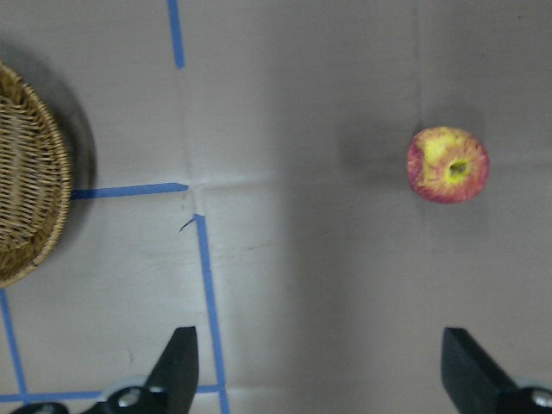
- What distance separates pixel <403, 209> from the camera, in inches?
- 16.6 inches
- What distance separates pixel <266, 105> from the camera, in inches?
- 16.0 inches
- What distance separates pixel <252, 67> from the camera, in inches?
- 15.7 inches
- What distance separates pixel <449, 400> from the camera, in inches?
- 18.1 inches
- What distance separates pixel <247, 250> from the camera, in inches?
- 17.1 inches
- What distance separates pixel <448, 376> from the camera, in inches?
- 5.3 inches
